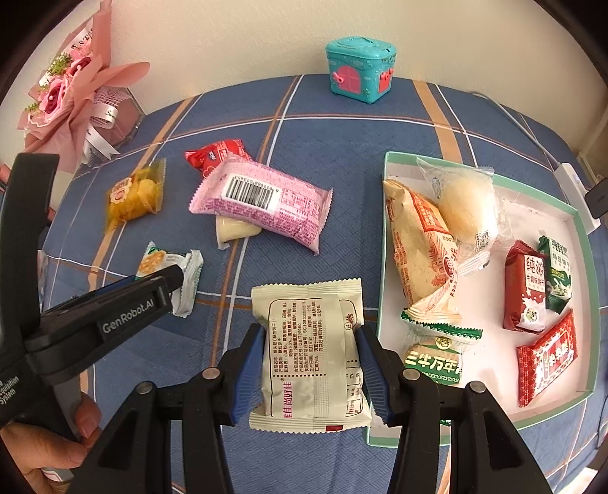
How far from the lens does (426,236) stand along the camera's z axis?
136mm

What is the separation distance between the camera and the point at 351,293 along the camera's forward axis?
13.0cm

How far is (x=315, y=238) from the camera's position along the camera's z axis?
0.177 metres

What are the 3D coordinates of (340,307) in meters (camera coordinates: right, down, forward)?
(0.017, 0.021, 0.120)

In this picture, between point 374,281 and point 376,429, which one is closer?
point 376,429

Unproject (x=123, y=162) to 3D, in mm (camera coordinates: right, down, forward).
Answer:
(-341, -194, 298)

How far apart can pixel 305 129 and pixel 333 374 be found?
0.253 m

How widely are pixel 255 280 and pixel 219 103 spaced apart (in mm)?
324

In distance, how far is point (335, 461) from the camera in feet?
0.431

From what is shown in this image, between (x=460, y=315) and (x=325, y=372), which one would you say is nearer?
(x=325, y=372)

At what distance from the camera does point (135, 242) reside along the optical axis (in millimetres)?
224

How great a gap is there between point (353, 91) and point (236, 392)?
0.342m

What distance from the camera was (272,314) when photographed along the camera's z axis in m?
0.117

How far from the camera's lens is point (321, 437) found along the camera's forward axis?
141 millimetres

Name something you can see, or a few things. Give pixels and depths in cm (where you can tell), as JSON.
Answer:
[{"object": "green-rimmed tray", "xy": [388, 249]}, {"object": "teal toy box", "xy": [359, 68]}, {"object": "pink bouquet", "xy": [72, 102]}, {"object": "cream packet", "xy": [312, 353], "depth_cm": 10.8}, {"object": "pink packet", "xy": [262, 201], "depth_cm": 15.4}]

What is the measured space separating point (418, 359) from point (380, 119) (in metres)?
0.260

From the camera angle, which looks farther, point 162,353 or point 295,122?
point 295,122

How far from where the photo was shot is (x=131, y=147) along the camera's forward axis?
31.2cm
